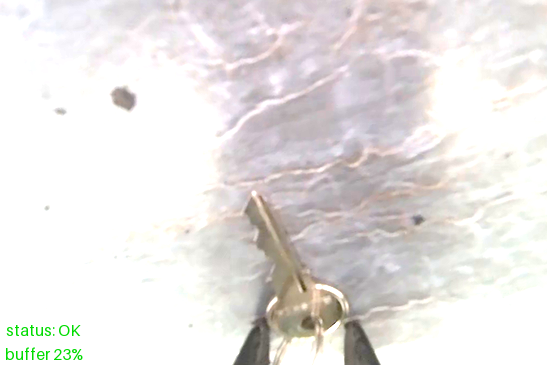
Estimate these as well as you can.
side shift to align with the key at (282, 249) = 0.4 centimeters to the left
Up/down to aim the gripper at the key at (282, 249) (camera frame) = up
